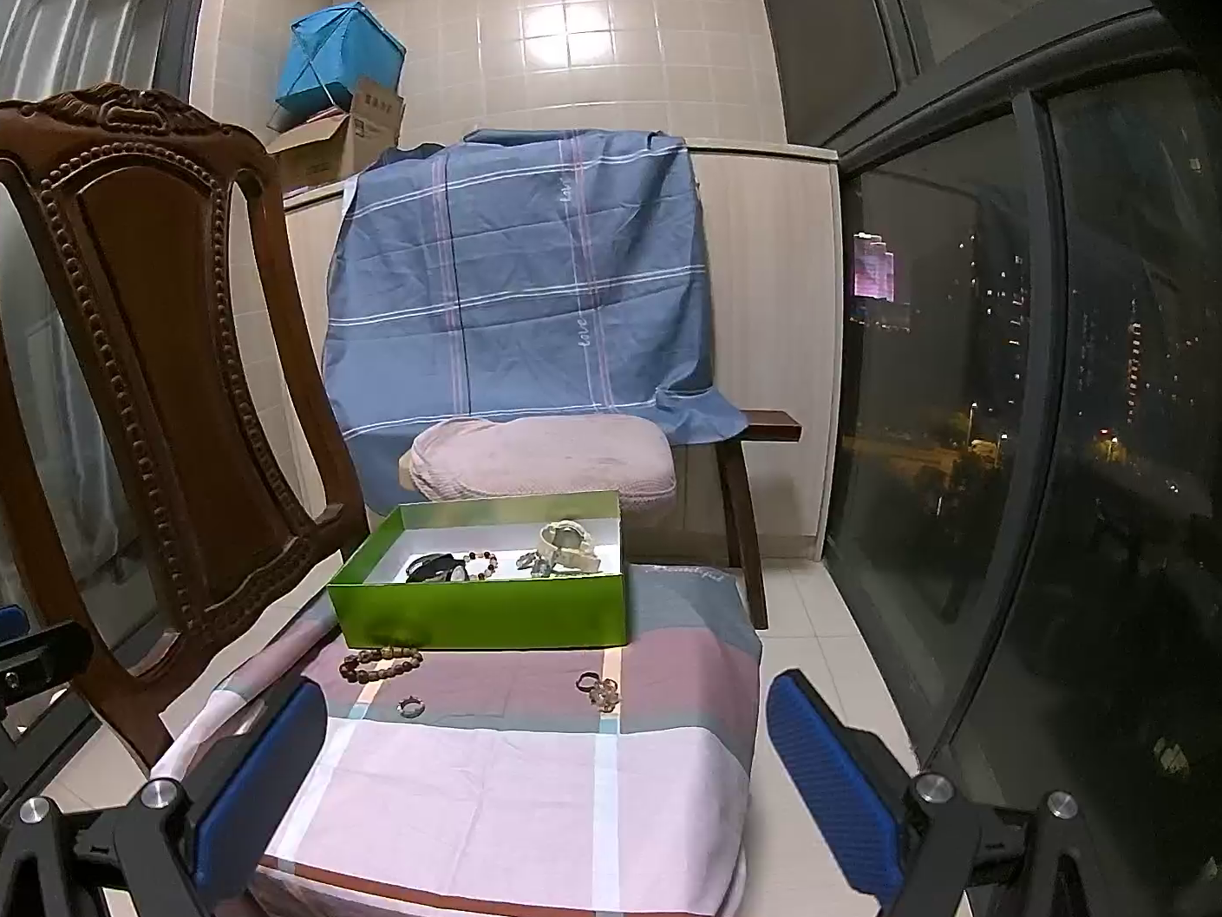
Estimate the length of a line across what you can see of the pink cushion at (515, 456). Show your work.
Real size ≈ 38.6 cm
Endpoints: (411, 451), (673, 465)
Apparent size = √((673 - 411)² + (465 - 451)²) = 262 px
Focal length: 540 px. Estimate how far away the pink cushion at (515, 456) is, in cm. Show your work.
Distance = focal length · real size / apparent size = 540 · 38.6 / 262 = 79.6 cm
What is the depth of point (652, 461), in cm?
73.2
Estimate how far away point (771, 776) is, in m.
0.76
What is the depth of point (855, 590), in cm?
114.7
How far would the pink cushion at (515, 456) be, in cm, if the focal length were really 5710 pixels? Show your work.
Distance = focal length · real size / apparent size = 5710 · 38.6 / 262 = 841.2 cm
